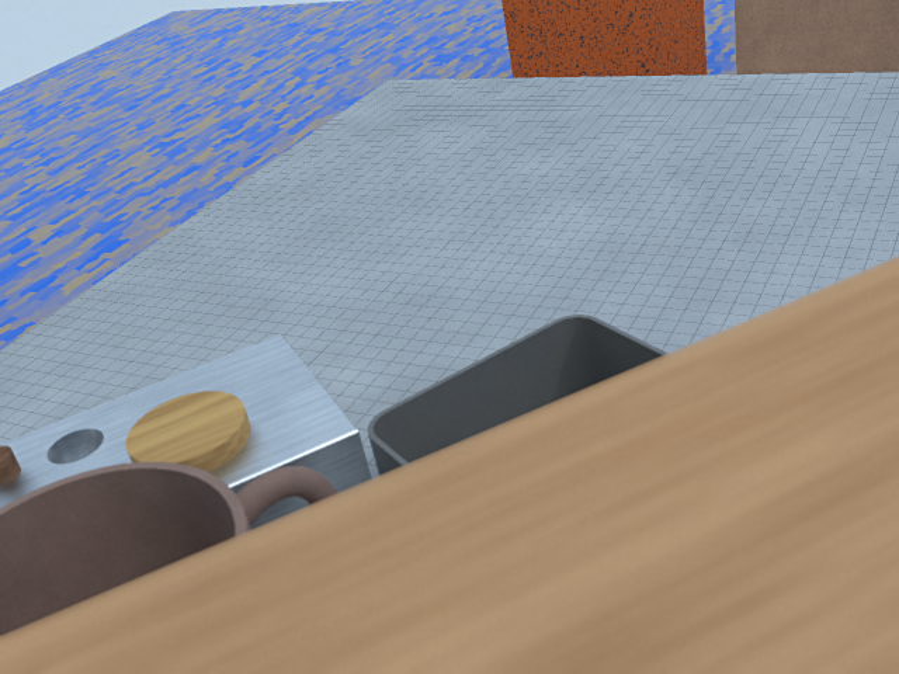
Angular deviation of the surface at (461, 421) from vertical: 0°
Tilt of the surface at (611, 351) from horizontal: 90°
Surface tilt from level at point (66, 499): 90°
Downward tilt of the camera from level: 31°
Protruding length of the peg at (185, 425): 8 millimetres
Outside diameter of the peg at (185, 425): 44 millimetres
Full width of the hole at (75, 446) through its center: 22 millimetres
